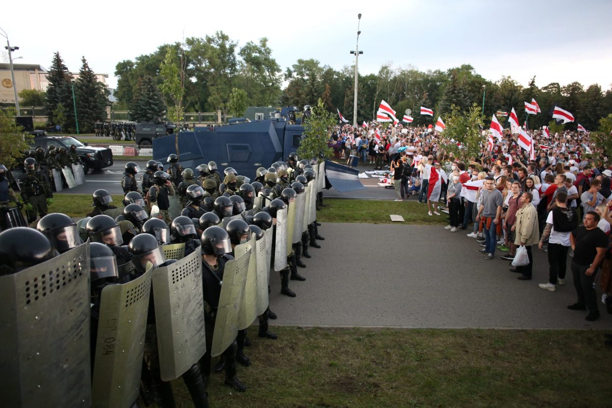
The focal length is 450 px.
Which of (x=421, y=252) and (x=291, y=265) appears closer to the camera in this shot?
(x=291, y=265)

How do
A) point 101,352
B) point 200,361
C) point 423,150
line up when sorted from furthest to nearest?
point 423,150 → point 200,361 → point 101,352

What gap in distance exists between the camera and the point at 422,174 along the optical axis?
15664mm

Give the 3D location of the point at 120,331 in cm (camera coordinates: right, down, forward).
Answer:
(-132, 91, 317)

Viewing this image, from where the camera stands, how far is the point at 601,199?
375 inches

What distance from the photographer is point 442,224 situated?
13.0 metres

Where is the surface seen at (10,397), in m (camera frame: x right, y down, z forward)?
(-1.66, 1.09, 2.52)

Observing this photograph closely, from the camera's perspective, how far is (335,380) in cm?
506

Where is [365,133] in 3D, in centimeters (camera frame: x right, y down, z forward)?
(420, -496, 3158)

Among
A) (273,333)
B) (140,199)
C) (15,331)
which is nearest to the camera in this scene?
(15,331)

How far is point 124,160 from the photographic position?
28.3 metres

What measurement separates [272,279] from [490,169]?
8.86 m

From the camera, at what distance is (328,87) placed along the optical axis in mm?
62562

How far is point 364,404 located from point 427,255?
5767 mm

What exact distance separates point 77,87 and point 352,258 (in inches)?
1972

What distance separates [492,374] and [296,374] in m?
2.29

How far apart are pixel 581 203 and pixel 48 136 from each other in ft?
75.0

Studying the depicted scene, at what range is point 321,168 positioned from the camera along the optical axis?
49.2 ft

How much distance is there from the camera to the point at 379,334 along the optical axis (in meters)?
6.16

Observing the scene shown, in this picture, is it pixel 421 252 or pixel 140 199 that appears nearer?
pixel 140 199

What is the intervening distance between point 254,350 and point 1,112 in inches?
546

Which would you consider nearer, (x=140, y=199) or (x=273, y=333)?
(x=273, y=333)

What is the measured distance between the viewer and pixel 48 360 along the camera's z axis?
2674 mm
